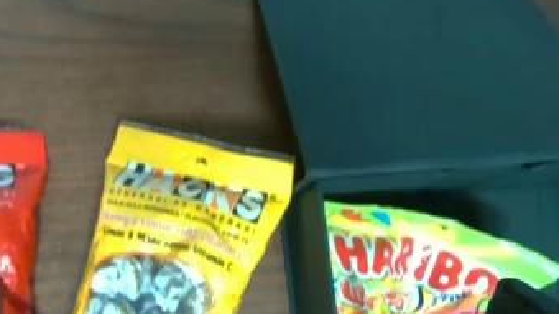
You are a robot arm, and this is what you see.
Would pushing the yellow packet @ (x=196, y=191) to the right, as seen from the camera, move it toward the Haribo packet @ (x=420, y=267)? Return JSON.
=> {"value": "yes"}
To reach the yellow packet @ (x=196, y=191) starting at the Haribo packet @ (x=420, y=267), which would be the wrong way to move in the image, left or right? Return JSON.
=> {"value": "right"}
